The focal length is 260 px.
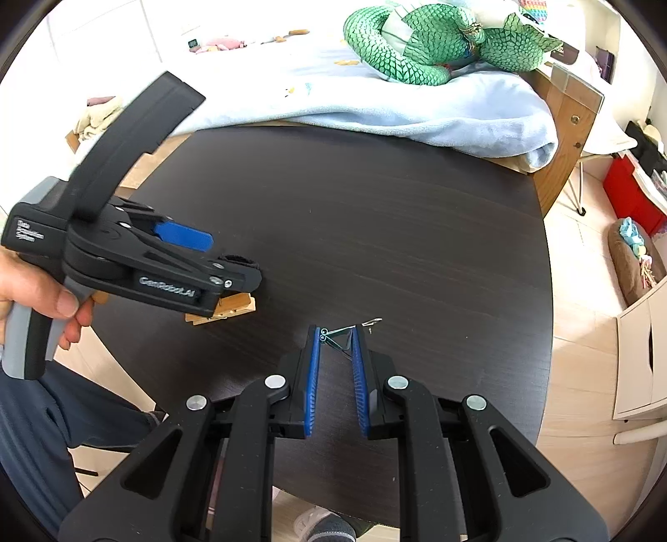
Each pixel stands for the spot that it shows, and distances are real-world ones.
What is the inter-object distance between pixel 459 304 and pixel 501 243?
0.083m

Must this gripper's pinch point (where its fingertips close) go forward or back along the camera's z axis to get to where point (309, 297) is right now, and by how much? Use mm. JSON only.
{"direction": "forward", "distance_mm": 68}

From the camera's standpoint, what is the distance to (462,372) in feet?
0.500

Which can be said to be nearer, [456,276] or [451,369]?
[451,369]

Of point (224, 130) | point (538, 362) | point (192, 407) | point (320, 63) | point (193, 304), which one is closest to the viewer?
point (192, 407)

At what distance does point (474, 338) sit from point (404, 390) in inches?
4.78

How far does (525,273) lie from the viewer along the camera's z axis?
18.4 cm

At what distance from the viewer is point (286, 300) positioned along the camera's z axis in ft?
0.648

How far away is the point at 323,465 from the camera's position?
0.131 meters

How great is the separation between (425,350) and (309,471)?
116 mm

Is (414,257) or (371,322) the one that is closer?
(371,322)

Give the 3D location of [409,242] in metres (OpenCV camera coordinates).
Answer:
(0.067, -0.024, 0.215)

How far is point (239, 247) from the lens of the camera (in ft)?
0.761

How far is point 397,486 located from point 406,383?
0.110m

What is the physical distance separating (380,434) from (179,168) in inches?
17.10

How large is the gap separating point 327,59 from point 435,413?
777 mm

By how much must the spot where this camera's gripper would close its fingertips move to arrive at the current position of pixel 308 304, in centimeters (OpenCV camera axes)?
(-2.0, -1.0, 6.5)

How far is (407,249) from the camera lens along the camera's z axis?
0.212 metres

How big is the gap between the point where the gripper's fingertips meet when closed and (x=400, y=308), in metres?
0.074

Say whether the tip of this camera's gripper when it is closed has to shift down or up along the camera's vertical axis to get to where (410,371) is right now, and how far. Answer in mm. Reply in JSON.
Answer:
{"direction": "down", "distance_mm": 32}

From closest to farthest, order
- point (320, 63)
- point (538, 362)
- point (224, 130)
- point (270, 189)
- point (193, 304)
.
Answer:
point (193, 304)
point (538, 362)
point (270, 189)
point (224, 130)
point (320, 63)

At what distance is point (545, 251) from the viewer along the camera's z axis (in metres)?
0.192

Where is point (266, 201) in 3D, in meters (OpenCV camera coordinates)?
(-0.071, -0.074, 0.262)

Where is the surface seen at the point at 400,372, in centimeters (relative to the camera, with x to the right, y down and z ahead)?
(4.5, 6.9, 16.0)

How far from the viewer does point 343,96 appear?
0.997 ft

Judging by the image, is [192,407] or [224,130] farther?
[224,130]

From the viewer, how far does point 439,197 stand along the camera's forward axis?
0.790ft
